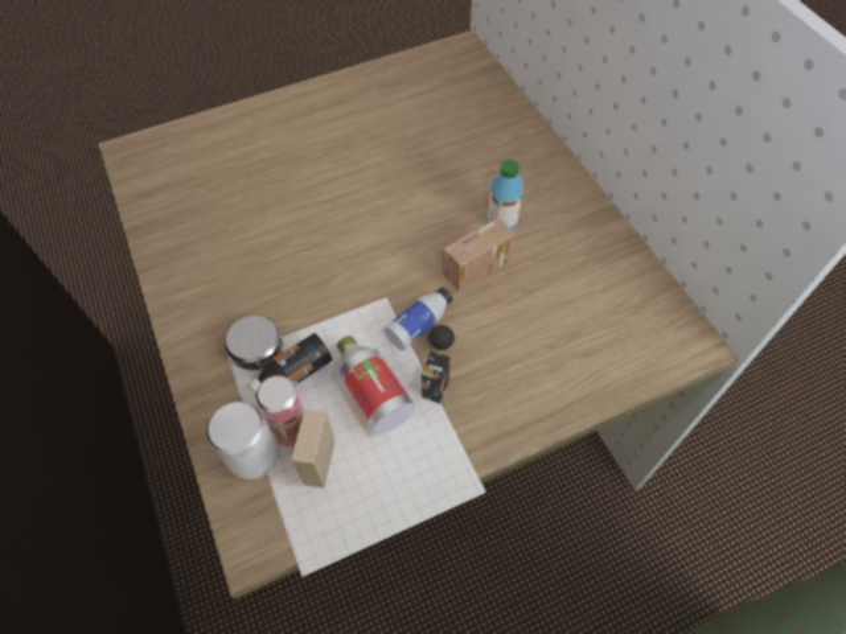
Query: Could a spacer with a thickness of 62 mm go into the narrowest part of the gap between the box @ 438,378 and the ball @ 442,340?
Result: Nope.
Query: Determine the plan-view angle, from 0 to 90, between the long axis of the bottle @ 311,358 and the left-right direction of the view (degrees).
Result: Roughly 38 deg.
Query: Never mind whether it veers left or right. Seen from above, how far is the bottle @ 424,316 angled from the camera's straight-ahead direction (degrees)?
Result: Roughly 46 deg.
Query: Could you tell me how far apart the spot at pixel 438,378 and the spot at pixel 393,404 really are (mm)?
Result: Roughly 73 mm.
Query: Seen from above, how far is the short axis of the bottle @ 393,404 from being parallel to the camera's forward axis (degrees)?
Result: Roughly 58 deg.
